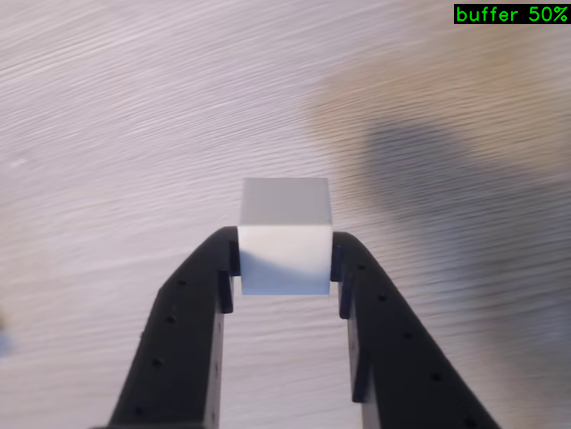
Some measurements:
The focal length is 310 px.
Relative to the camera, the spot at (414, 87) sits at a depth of 7.3 inches.
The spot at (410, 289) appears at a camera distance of 7.7 inches.
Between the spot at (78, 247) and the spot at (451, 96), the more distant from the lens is the spot at (78, 247).
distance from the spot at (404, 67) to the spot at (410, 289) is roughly 5.3 inches
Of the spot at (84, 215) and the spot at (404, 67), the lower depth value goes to the spot at (404, 67).
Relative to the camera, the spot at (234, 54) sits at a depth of 7.6 inches.
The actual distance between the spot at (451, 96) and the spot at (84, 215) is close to 9.7 inches.
